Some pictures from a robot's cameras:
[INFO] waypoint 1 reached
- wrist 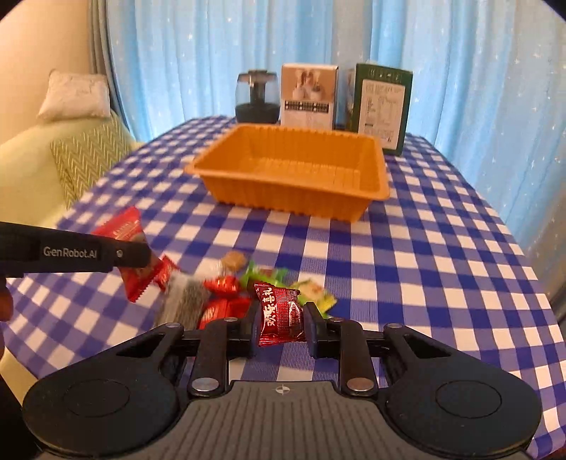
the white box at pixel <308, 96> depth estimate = 57.1 cm.
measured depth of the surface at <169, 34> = 85.3 cm.
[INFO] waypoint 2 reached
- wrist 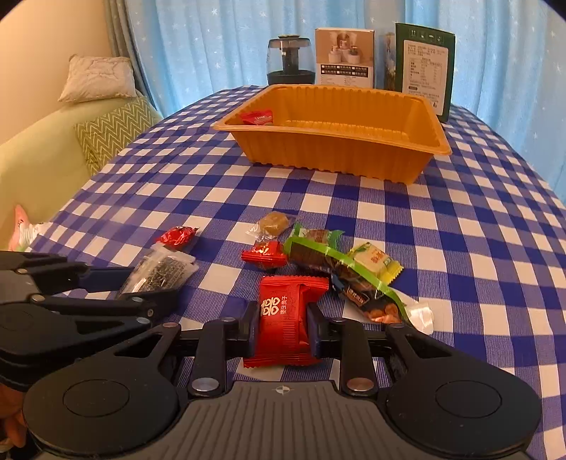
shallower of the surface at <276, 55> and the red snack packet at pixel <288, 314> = The red snack packet at pixel <288, 314>.
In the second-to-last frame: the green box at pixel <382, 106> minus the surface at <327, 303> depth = 23.5 cm.
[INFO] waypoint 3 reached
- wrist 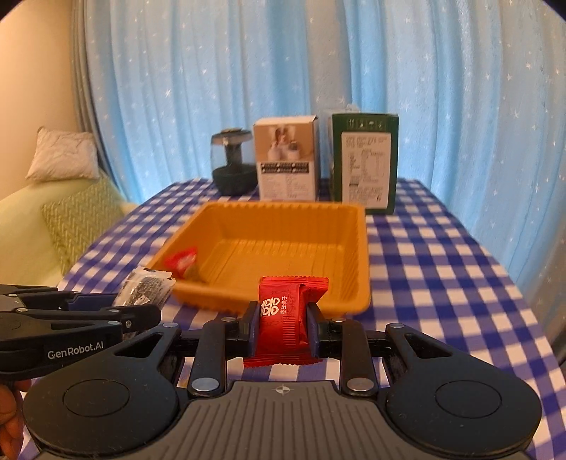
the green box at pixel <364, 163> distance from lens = 46.4 cm.
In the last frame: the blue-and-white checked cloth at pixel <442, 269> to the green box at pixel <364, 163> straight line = 23.9 cm.
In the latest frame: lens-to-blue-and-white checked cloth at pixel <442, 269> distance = 35.6 cm.
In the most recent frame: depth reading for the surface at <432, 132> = 62.4 cm.
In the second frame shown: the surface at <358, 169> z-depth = 29.2 cm.
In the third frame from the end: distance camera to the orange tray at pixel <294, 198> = 34.3 cm.
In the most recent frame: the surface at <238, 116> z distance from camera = 85.9 cm.
